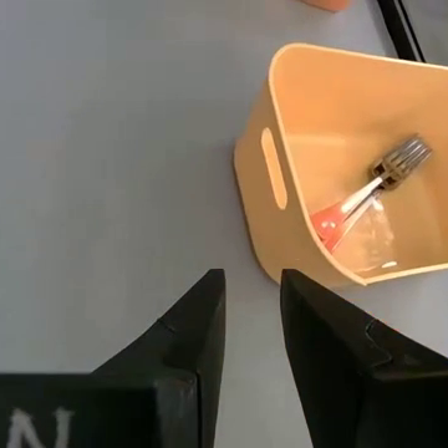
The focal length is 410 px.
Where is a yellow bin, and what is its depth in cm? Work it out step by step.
Pixel: (345, 101)
Opposite edges: (368, 56), (408, 274)
Apparent span = √((408 − 368)² + (274 − 56)²) = 222 px
Actual span ≈ 16.1 cm
Depth = focal length × actual span ÷ apparent span = 410 × 16.1 ÷ 222 = 29.7 cm
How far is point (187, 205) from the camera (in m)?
0.261
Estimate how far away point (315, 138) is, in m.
0.322
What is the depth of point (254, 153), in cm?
24.3
